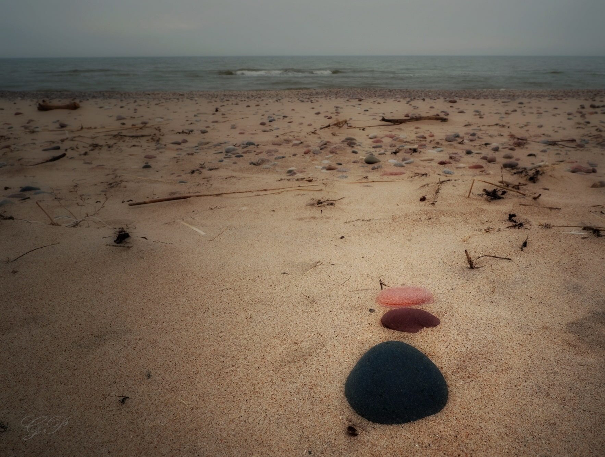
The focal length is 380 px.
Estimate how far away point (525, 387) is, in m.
0.387
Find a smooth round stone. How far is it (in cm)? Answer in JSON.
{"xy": [395, 385], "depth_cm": 37.3}
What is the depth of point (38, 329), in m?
0.471
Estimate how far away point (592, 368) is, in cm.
39.8
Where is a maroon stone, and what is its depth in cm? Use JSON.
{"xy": [409, 320], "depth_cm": 46.7}
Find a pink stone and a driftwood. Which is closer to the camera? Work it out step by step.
Pink stone: at (404, 296), depth ≈ 50.9 cm
Driftwood: at (213, 195), depth ≈ 86.7 cm
Comparison: 50.9 < 86.7
Closer: pink stone
